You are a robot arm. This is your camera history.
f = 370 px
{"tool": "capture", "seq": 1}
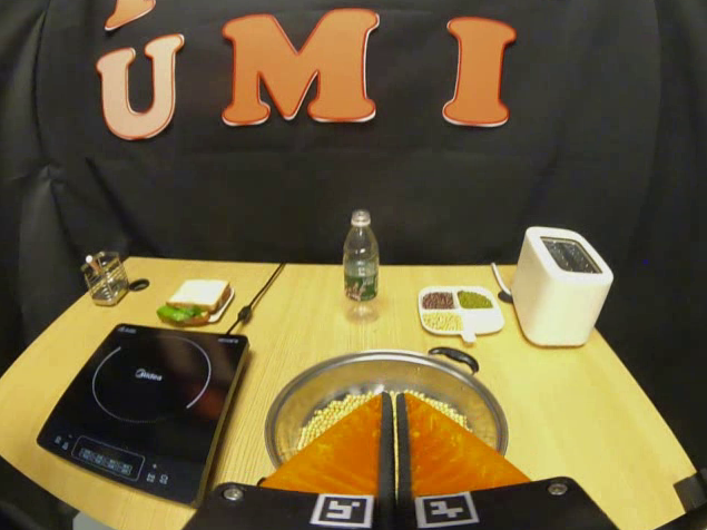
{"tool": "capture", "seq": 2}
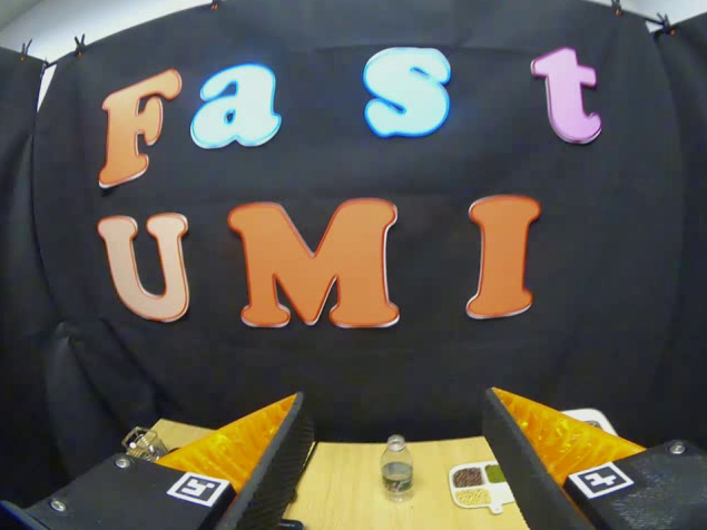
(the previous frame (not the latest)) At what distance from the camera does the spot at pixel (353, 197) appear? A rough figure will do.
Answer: 81 cm.
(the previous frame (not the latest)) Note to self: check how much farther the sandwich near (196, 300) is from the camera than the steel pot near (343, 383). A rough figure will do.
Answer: 19 cm.
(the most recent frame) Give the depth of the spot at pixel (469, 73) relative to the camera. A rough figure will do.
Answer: 64 cm.
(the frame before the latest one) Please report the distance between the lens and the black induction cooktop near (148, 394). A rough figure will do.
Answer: 39 cm.
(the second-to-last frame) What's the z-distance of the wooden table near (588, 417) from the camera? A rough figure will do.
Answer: 36 cm.
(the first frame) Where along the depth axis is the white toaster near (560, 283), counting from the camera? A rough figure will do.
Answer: 46 cm.
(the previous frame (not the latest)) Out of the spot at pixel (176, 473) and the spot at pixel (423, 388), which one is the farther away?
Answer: The spot at pixel (423, 388).
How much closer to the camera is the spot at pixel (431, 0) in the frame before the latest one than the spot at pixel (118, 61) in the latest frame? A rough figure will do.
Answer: 13 cm.
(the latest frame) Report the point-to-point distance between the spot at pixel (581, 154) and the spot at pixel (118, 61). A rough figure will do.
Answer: 124 cm.
